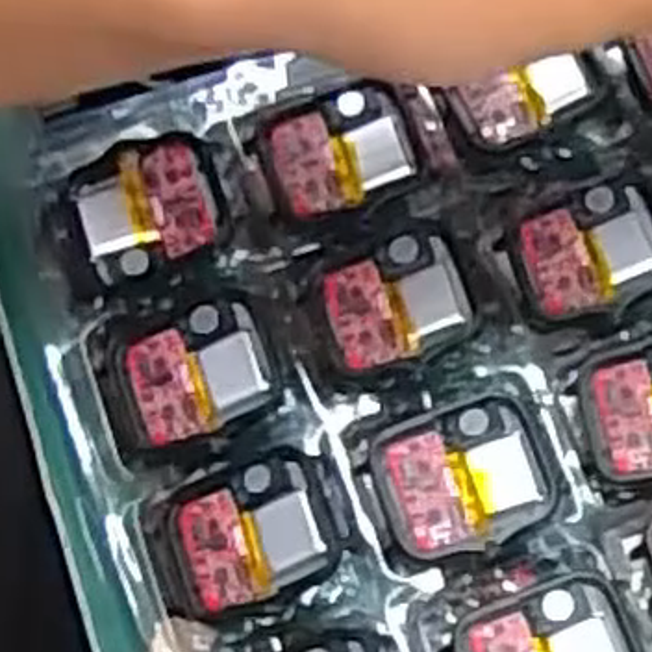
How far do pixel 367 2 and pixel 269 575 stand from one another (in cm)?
14.0

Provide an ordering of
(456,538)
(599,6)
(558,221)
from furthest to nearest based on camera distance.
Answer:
(558,221)
(456,538)
(599,6)

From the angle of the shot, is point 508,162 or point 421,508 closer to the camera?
point 421,508

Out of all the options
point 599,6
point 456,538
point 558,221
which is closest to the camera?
point 599,6

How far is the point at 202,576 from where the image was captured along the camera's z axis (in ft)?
1.087

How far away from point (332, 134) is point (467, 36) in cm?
10.1

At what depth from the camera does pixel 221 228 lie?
1.182 ft

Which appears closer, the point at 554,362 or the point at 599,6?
the point at 599,6

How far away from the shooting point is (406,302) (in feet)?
1.147

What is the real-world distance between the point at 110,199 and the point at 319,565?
118mm

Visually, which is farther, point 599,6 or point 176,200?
point 176,200

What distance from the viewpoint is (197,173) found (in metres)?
0.364

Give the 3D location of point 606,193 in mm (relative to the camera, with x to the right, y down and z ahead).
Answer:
(77, -36, 357)

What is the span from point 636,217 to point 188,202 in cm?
12.2

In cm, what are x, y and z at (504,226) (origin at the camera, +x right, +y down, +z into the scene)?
(5.0, -2.7, 36.5)

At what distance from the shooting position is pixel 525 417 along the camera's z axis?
13.19 inches

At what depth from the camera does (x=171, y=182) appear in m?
0.365

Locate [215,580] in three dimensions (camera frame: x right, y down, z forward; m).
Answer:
(-0.028, 0.064, 0.330)

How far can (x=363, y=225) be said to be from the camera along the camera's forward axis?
360 mm

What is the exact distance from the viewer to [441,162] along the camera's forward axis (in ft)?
1.219

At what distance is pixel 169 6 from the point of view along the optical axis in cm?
28.6

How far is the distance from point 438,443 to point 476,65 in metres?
0.099
